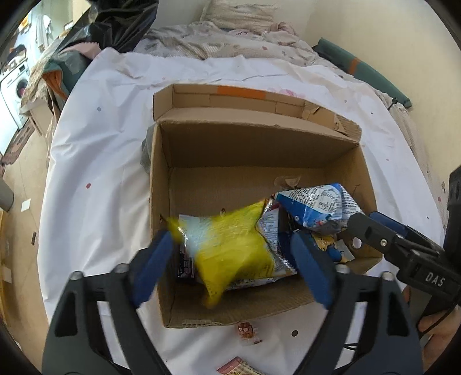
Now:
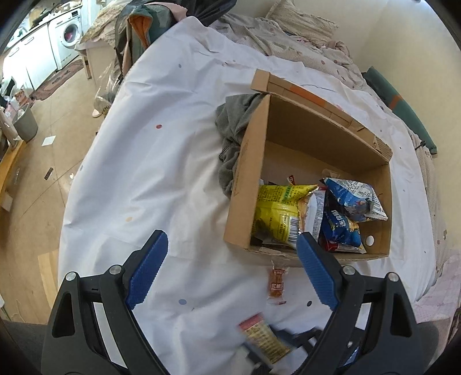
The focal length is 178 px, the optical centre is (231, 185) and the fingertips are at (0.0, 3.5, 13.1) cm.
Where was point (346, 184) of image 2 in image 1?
[301, 196]
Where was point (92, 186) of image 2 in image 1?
[50, 262]
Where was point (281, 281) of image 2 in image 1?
[248, 325]
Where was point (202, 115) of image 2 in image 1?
[129, 156]
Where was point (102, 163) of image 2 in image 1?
[51, 239]
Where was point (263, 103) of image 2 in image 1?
[153, 138]
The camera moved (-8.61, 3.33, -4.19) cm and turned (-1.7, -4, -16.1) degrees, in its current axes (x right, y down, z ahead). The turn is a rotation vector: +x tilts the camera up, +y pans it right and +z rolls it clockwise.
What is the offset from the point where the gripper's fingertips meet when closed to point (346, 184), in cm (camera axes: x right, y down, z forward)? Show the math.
Same point in image 1: (301, 196)
Lens distortion: too large to triangulate
Depth ≈ 23.7 cm
Right of the camera ≈ 18.1 cm
Down from the camera ≈ -0.1 cm
Offset = (right, down, depth) - fingertips = (18.1, -0.1, 23.7) - (0.0, 3.5, 13.1) = (18.1, -3.6, 10.6) cm
Is that point where the fingertips would close? no
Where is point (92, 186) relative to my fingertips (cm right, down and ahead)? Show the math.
Same point in image 1: (50, 262)
Lens distortion: too large to triangulate
Depth ≈ 21.1 cm
Right of the camera ≈ -21.4 cm
Down from the camera ≈ 0.1 cm
Offset = (right, down, depth) - fingertips = (-21.4, 0.1, 21.1) - (0.0, 3.5, 13.1) = (-21.4, -3.4, 8.0) cm
Is that point where the fingertips would close? no
